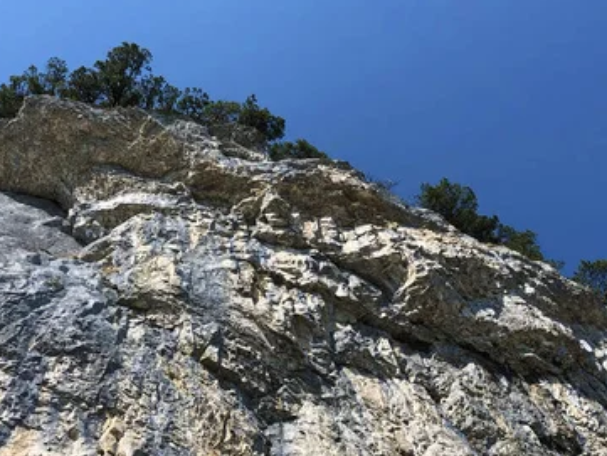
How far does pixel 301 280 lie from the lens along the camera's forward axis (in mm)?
16666

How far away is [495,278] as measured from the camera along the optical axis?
61.4ft

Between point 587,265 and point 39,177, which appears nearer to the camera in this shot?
point 39,177

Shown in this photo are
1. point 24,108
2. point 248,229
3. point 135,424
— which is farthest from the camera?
point 24,108

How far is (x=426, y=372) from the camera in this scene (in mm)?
15813

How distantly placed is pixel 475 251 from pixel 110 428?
12388mm

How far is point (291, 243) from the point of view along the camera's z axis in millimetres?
18193

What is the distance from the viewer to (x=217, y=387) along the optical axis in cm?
1240

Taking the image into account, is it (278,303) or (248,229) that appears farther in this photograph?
(248,229)

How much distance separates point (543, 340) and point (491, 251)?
3.53 m

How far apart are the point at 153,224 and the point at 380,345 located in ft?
21.8

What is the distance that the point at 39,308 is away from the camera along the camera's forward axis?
12.4m

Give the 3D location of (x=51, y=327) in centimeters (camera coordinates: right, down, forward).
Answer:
(-468, 184, 1195)

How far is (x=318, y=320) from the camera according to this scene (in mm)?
15577

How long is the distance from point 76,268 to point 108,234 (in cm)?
261

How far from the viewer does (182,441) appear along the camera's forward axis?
1062 cm

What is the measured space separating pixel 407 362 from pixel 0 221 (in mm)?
11710

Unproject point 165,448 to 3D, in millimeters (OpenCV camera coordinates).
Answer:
(-2217, 3542, 10333)

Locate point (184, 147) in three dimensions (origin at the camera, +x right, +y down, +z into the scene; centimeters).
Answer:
(-376, -252, 2073)

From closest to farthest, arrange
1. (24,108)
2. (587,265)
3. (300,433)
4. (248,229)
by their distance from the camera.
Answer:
(300,433) < (248,229) < (24,108) < (587,265)

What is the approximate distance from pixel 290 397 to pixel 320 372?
1207 millimetres

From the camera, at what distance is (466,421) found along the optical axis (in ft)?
48.0
